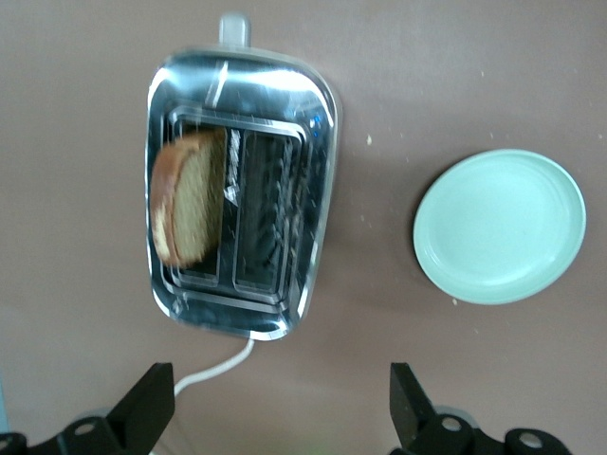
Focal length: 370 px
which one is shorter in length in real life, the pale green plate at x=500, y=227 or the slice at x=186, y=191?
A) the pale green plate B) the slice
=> B) the slice
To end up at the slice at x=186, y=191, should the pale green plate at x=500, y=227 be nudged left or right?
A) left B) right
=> A) left
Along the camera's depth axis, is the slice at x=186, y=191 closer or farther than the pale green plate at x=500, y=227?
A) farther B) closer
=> B) closer
